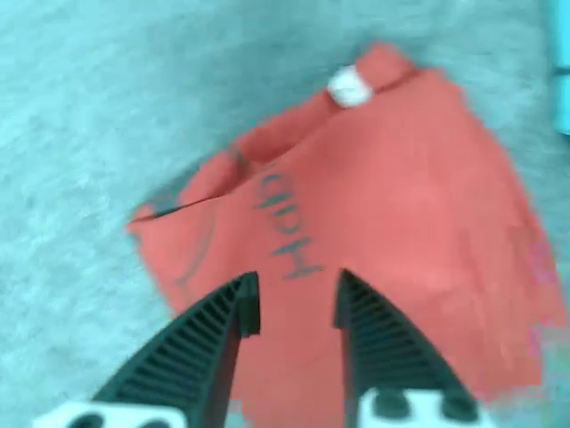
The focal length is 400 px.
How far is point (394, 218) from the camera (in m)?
0.177
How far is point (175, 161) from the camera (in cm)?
18.1
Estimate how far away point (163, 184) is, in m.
0.183
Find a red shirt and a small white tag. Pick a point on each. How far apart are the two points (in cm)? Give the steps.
Red shirt: pixel (400, 204), depth ~ 17.5 cm
Small white tag: pixel (349, 86), depth ~ 16.3 cm
Gap across the image ~ 5.3 cm
Depth gap = 17.5 - 16.3 = 1.2 cm
Total distance = sqrt(gap across the image**2 + depth gap**2) = sqrt(5.3**2 + 1.2**2) = 5.4 cm
